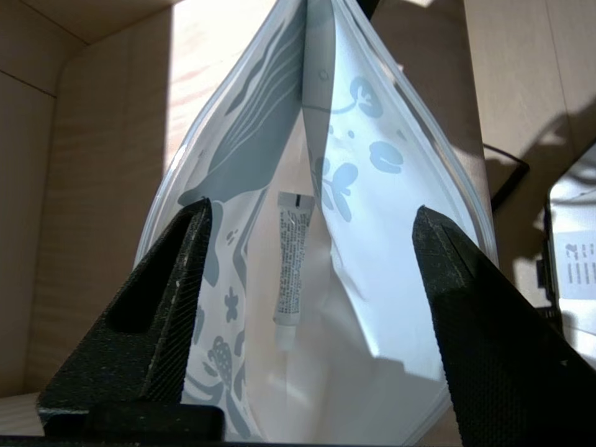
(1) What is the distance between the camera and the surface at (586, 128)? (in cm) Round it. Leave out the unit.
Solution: 82
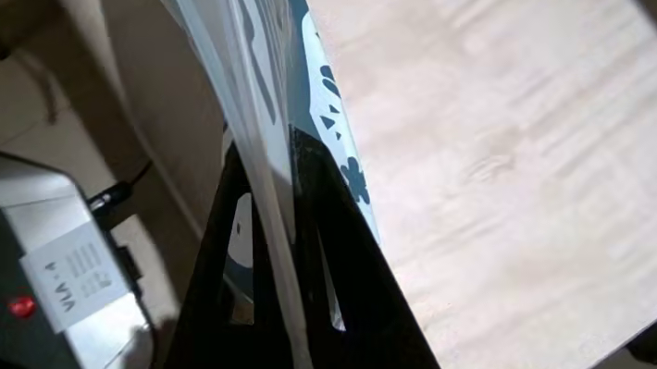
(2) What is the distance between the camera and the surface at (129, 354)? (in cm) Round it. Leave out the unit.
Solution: 67
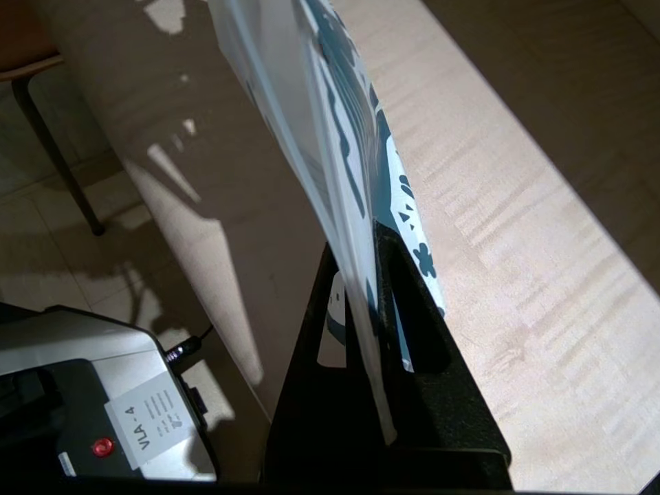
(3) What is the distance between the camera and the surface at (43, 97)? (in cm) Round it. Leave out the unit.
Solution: 102
